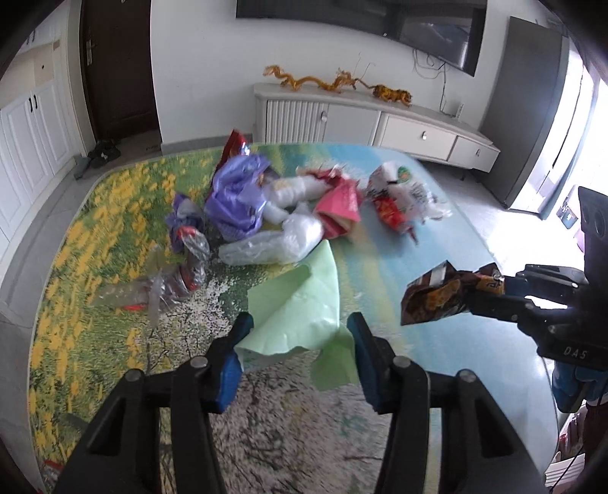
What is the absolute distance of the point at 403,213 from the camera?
24.0 cm

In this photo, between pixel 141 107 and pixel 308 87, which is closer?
pixel 308 87

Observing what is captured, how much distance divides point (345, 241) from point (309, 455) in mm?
189

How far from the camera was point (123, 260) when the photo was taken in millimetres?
189

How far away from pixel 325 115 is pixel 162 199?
98.7 cm

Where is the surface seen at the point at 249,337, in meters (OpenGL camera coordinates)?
(-0.021, -0.034, -0.092)

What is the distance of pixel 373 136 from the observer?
1108 mm

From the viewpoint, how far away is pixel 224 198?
172 millimetres

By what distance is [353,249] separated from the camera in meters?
0.223

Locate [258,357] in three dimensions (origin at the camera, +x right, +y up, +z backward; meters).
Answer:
(-0.018, -0.043, -0.092)

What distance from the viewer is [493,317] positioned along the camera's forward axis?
117 mm

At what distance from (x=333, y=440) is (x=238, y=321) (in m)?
0.106

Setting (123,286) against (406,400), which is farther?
(123,286)

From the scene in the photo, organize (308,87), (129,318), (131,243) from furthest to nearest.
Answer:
(308,87) > (131,243) > (129,318)

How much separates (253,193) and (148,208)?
0.534ft

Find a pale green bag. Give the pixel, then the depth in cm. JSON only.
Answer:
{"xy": [300, 304], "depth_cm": 10.5}

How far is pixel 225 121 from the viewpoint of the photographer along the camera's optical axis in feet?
3.808

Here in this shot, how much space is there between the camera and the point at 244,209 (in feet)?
0.572
